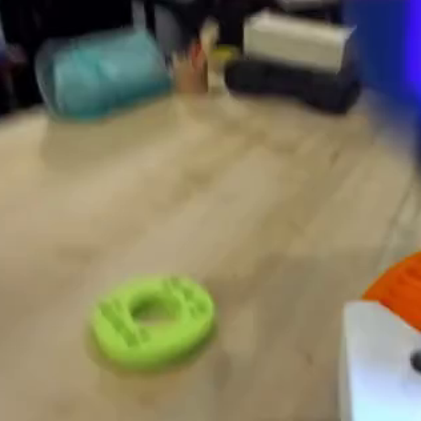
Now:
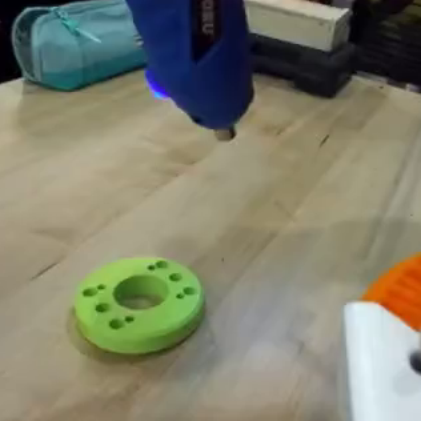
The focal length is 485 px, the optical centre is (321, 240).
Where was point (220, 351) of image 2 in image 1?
[231, 363]
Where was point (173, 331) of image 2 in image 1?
[186, 345]
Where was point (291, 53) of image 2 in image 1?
[302, 75]
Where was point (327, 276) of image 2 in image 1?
[335, 290]
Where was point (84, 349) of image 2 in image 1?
[102, 364]
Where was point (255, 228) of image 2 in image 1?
[266, 245]
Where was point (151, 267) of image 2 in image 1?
[165, 284]
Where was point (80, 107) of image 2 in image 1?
[101, 134]
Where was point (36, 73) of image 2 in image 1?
[59, 105]
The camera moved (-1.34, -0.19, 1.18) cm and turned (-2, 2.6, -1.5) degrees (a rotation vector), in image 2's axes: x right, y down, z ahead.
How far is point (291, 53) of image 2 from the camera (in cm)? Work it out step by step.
Match in image 1: (302, 75)
Lens distortion: small
With the camera's turn undone = (302, 75) rotated by (2, -2.6, 1.5) degrees = (284, 55)
Parallax in x = 284 - 291 = -7 px, too small to triangulate
Depth by eye ≈ 82.7 cm
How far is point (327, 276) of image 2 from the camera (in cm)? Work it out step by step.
Match in image 1: (335, 290)
Lens distortion: small
With the camera's turn undone = (335, 290) rotated by (2, -2.6, 1.5) degrees = (312, 273)
Parallax in x = 312 - 327 = -15 px
Pixels from centre = 312 - 321 = -9 px
Depth = (focal length × move right - pixels from centre × move ahead) / parallax = (485 × (-1.34) - (-9) × 1.18) / (-15) = (-649.9 - (-10.62)) / (-15) = -639.28 / (-15) = 42.6 cm
